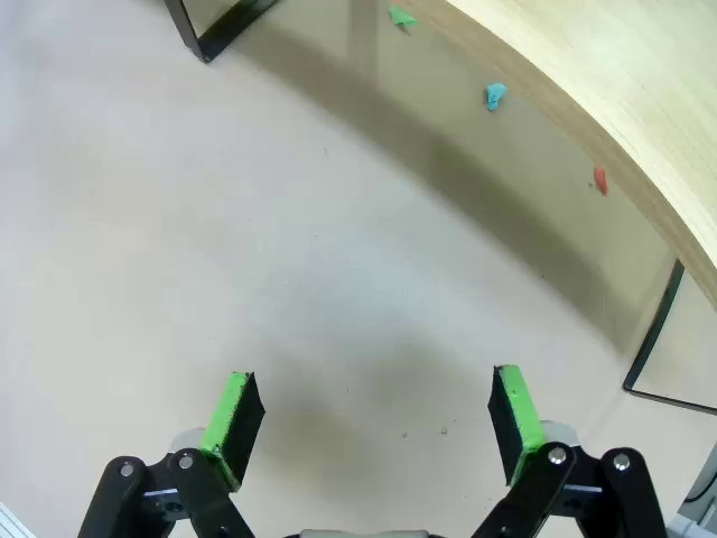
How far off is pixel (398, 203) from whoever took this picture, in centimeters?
around 24.9 centimeters
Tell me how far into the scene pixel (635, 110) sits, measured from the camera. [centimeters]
around 9.7 centimeters
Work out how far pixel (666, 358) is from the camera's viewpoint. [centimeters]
around 26.3 centimeters
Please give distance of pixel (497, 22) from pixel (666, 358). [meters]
around 0.307 meters
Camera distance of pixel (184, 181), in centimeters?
around 23.6 centimeters
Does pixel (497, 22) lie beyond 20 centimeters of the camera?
no
